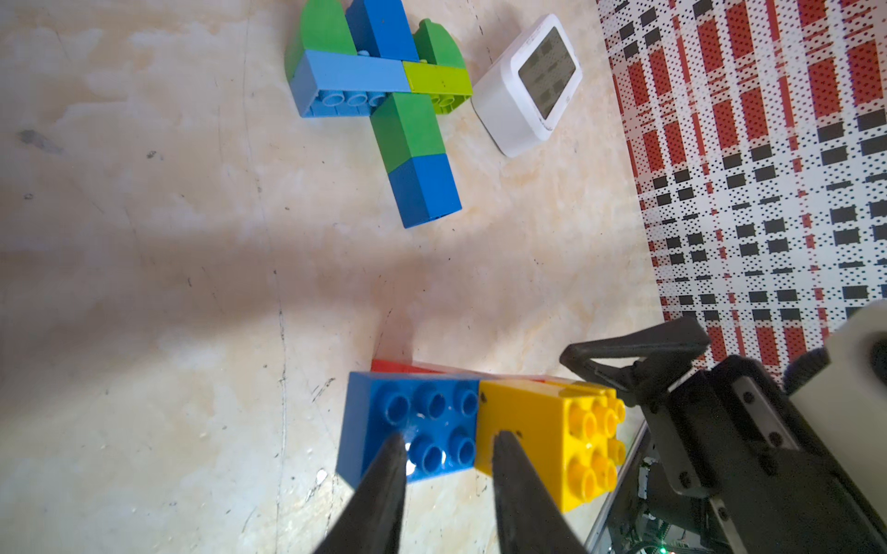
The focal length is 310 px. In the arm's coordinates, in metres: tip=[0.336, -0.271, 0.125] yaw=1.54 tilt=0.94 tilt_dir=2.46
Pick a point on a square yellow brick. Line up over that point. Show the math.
Square yellow brick: at (561, 420)
Spot straight below the gripper: (428, 442)
Offset right in the picture ≈ 0.030 m
Offset up in the picture ≈ 0.008 m
Picture right, in the arm's axes = (cos(yaw), sin(yaw)) = (cos(1.54), sin(1.54)) = (0.031, 1.000)
Picture up, in the arm's axes = (-sin(yaw), cos(yaw)) = (-1.000, 0.031)
Move = offset right × picture right + offset up × picture up = 0.030 × (0.031, 1.000) + 0.008 × (-1.000, 0.031) = (-0.007, 0.030) m
New position = tip + move = (0.336, -0.271) + (-0.007, 0.030) = (0.329, -0.241) m
Length of the move = √((-0.007)² + 0.030²) = 0.031 m
Lined up before moving (within 0.02 m)? 0.031 ≥ 0.02, so no
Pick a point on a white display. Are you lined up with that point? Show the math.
White display: at (525, 91)
Spot straight below the gripper: (428, 442)
Offset right in the picture ≈ 0.128 m
Offset up in the picture ≈ 0.231 m
Picture right, in the arm's axes = (cos(yaw), sin(yaw)) = (cos(1.54), sin(1.54)) = (0.031, 1.000)
Picture up, in the arm's axes = (-sin(yaw), cos(yaw)) = (-1.000, 0.031)
Move = offset right × picture right + offset up × picture up = 0.128 × (0.031, 1.000) + 0.231 × (-1.000, 0.031) = (-0.227, 0.135) m
New position = tip + move = (0.336, -0.271) + (-0.227, 0.135) = (0.109, -0.136) m
Length of the move = √((-0.227)² + 0.135²) = 0.264 m
Lined up (within 0.02 m)? 0.264 ≥ 0.02, so no
